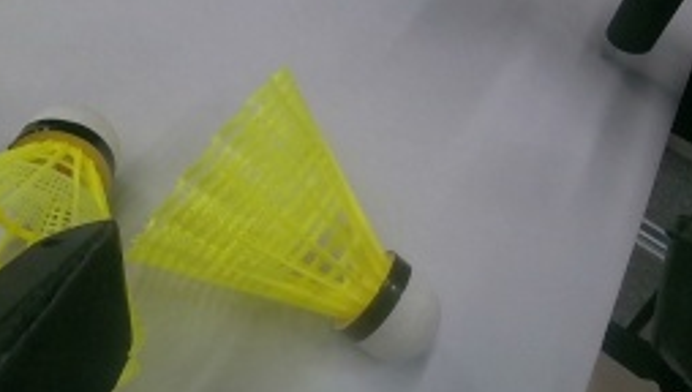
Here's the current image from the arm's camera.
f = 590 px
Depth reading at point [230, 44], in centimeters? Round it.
In this image, the depth of point [230, 44] is roughly 23 centimetres.

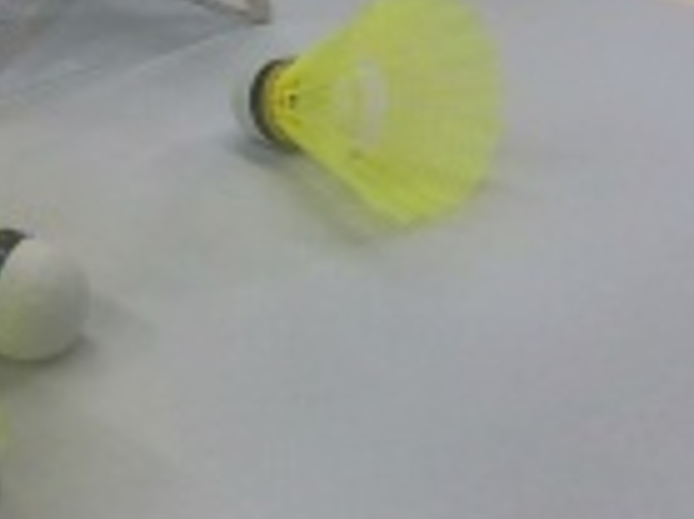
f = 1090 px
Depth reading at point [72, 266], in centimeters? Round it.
In this image, the depth of point [72, 266] is roughly 25 centimetres.

